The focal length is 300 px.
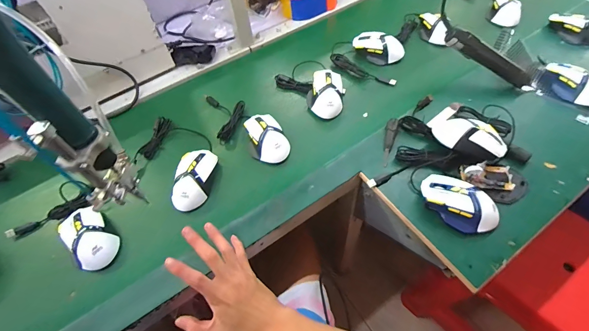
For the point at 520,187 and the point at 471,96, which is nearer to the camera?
the point at 520,187

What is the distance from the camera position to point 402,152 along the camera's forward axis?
0.556 m

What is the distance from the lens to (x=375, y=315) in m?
1.142

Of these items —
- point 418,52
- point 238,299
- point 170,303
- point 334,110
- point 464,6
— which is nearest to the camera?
point 238,299

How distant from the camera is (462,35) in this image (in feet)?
1.889

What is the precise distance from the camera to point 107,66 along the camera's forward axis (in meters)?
0.667

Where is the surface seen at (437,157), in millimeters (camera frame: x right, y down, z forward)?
(248, -15, 528)

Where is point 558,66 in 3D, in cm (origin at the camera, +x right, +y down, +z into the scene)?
(55.6, -20.9, 63.4)

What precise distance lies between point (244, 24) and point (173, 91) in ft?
0.797

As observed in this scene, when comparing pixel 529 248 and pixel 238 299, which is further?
pixel 529 248

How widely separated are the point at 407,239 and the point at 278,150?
0.284 meters

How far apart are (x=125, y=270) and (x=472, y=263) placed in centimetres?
55.3

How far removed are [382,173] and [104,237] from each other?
19.34 inches

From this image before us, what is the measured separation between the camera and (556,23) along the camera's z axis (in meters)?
0.734

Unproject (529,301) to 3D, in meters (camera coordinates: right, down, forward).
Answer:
(0.560, 0.323, 0.731)

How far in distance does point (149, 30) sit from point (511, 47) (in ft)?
2.617

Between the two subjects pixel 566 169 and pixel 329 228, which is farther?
pixel 329 228

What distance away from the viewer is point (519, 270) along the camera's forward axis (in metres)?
0.770

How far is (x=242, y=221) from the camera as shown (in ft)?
1.721

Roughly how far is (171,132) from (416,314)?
1.028m

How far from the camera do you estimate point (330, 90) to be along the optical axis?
0.627 m

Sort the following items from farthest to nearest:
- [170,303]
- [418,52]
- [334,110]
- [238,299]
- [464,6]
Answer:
1. [464,6]
2. [418,52]
3. [334,110]
4. [170,303]
5. [238,299]

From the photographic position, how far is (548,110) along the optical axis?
602mm
